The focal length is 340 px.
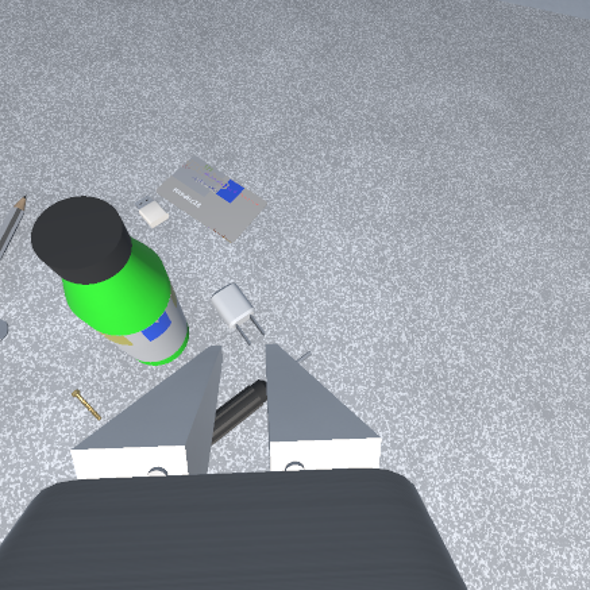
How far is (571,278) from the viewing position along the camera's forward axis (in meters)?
0.331

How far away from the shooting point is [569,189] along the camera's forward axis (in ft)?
1.231

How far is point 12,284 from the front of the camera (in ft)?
0.776

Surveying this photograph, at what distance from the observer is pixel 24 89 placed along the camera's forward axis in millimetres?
302

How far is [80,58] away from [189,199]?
0.695 feet

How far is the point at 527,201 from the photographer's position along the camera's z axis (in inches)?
14.11

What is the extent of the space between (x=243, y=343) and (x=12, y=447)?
160 millimetres

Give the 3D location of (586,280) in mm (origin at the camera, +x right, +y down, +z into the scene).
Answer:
(266, -15, 334)

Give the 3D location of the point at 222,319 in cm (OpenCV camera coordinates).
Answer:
(-5.8, 1.8, 25.7)

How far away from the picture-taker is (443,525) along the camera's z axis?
9.25 inches

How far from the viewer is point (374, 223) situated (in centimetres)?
31.6

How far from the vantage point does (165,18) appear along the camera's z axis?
0.372 metres
